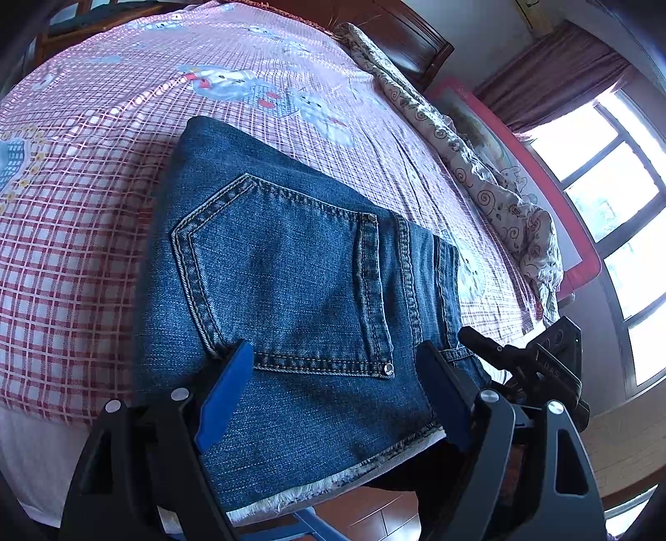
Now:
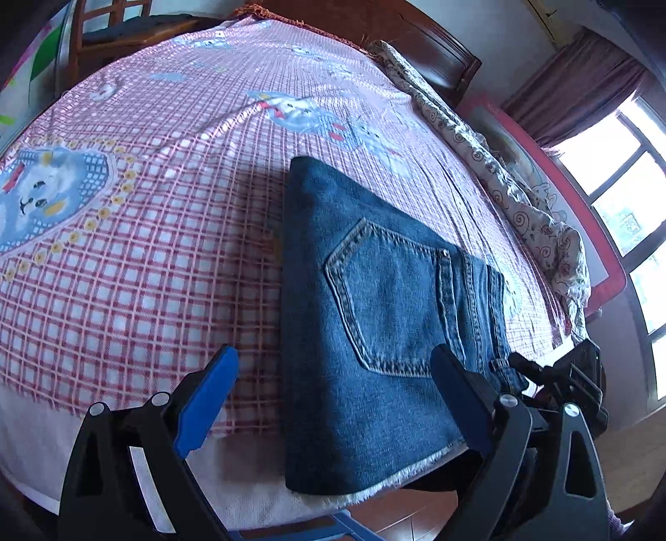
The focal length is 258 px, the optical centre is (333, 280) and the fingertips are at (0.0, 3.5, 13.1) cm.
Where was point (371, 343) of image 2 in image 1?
[233, 329]
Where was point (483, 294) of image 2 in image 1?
[426, 268]
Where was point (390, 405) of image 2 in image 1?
[255, 410]
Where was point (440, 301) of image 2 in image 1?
[357, 275]
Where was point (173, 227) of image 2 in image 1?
[60, 203]
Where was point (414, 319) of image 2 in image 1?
[310, 298]
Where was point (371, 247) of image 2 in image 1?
[249, 207]
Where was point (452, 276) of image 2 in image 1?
[378, 245]
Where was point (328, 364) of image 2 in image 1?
[155, 351]
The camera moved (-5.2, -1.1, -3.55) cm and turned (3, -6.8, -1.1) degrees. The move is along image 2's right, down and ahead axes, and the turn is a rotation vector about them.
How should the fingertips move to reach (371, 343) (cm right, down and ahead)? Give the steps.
Same point in image 1: (233, 329)
Lens distortion: small
With the camera's turn undone = (233, 329) rotated by (-3, 6.8, 1.1) degrees = (265, 339)
Disparity in x = 265 - 371 = -106 px
Pixels from centre = 265 - 333 = -68 px
Depth = (focal length * move right - pixels from centre * move ahead) / disparity = (258 * (-5.2) - (-68) * (-3.55)) / (-106) = (-1341.6 - 241.4) / (-106) = -1583 / (-106) = 14.9 cm
Right of the camera ~ 2.3 cm
Down from the camera ~ 3.8 cm
From the fingertips = (right, down, depth) - fingertips = (2.3, 3.8, 14.9) - (0.0, 3.5, 13.1) = (2.3, 0.3, 1.8) cm
Between the fingers? no
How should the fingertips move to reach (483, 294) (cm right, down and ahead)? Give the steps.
Same point in image 1: (426, 268)
Lens distortion: too large to triangulate
Depth ~ 23.4 cm
Right of the camera ~ 15.5 cm
Down from the camera ~ 1.4 cm
From the fingertips = (right, down, depth) - fingertips = (15.5, 1.4, 23.4) - (0.0, 3.5, 13.1) = (15.5, -2.1, 10.3) cm
Between the fingers? no
